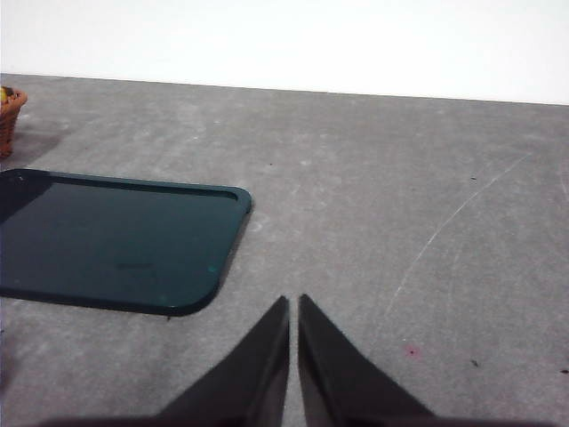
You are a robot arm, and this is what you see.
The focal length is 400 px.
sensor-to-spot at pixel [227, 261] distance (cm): 31.6
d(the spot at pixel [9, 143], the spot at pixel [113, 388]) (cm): 36.6
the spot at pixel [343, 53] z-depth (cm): 66.2
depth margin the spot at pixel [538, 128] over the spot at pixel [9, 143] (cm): 12.1
